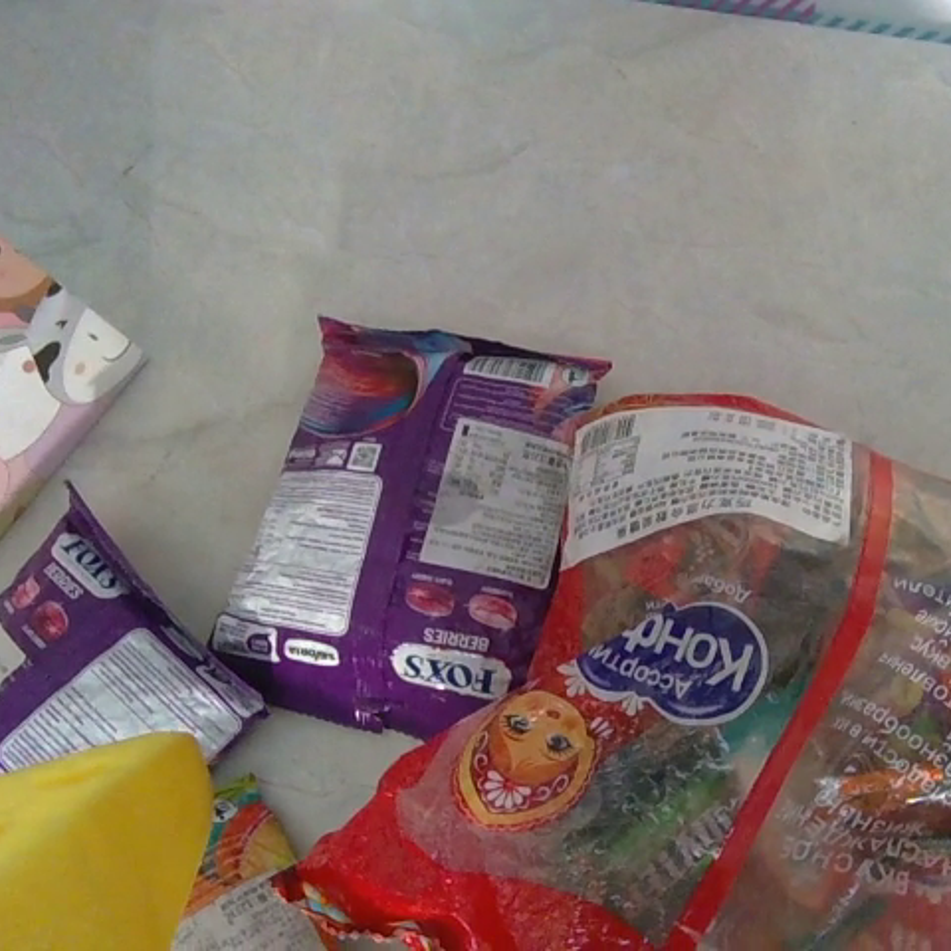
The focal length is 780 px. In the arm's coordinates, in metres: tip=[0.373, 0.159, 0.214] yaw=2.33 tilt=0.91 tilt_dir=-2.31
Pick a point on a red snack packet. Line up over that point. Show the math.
Red snack packet: pixel (795, 633)
Where the gripper would land: (642, 814)
Gap right in the image ≈ 0.042 m
Gap up in the image ≈ 0.041 m
Image right, in the arm's axes = (cos(yaw), sin(yaw)) = (cos(2.33), sin(2.33)) = (-0.688, 0.725)
Image up, in the arm's axes = (-sin(yaw), cos(yaw)) = (-0.725, -0.688)
Move = gap right × image right + gap up × image up = 0.042 × (-0.688, 0.725) + 0.041 × (-0.725, -0.688) = (-0.059, 0.002) m
New position = tip + move = (0.373, 0.159) + (-0.059, 0.002) = (0.314, 0.161) m
Distance to move = √((-0.059)² + 0.002²) = 0.059 m
Lined up already (within 0.02 m)? 0.059 ≥ 0.02, so no
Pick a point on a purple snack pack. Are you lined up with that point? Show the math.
Purple snack pack: pixel (389, 599)
Where the gripper would land: (642, 814)
Gap right in the image ≈ -0.092 m
Gap up in the image ≈ 0.076 m
Image right, in the arm's axes = (cos(yaw), sin(yaw)) = (cos(2.33), sin(2.33)) = (-0.688, 0.725)
Image up, in the arm's axes = (-sin(yaw), cos(yaw)) = (-0.725, -0.688)
Move = gap right × image right + gap up × image up = -0.092 × (-0.688, 0.725) + 0.076 × (-0.725, -0.688) = (0.008, -0.119) m
New position = tip + move = (0.373, 0.159) + (0.008, -0.119) = (0.381, 0.040) m
Distance to move = √(0.008² + (-0.119)²) = 0.119 m
Lined up (within 0.02 m)? 0.119 ≥ 0.02, so no
